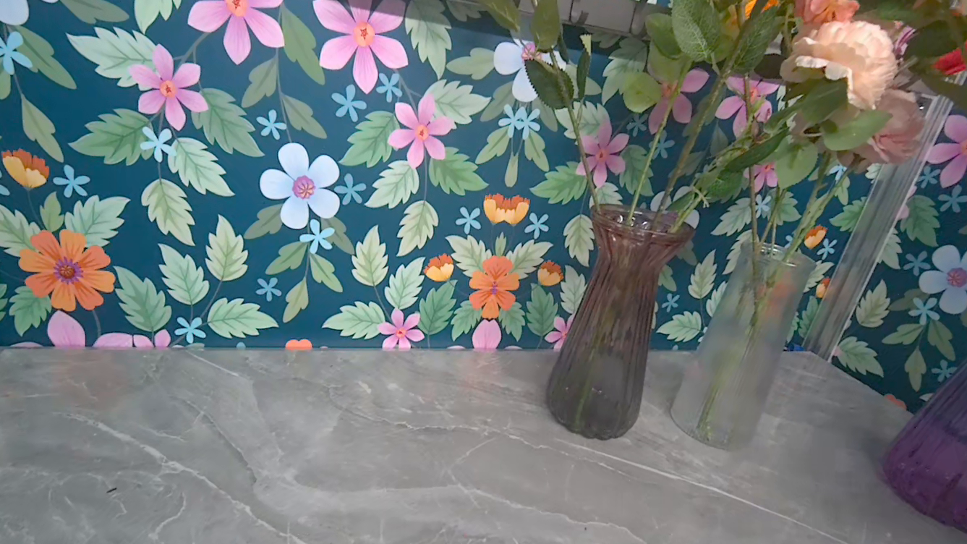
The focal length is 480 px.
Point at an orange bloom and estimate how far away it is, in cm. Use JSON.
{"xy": [65, 264], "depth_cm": 52.7}
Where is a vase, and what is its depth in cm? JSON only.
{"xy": [600, 367], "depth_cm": 48.7}
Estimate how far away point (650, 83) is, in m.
0.49
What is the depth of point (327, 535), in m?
0.36
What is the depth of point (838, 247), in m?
0.78
